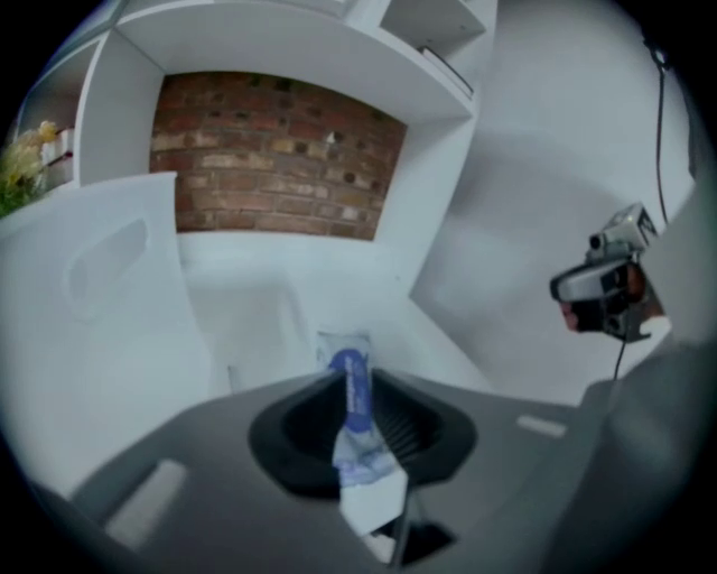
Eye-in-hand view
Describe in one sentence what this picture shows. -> A fisheye view from a gripper shows white shelving with a brick-patterned back, a white bin-like container, some yellow flowers on the left and a device with a cable on the right.
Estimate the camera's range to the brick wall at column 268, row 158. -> About 37.2 cm.
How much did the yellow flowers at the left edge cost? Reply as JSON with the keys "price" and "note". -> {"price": null, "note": "The cost can't be told from the photo."}
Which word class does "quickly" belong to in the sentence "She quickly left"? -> Adverb
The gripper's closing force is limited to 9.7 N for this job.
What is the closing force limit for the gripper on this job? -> The closing force limit is 9.7 N.
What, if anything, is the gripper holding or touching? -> It appears to be holding a blue and white plastic packet or wrapper.
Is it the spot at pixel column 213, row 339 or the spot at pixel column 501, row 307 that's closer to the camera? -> That's the spot at pixel column 213, row 339.
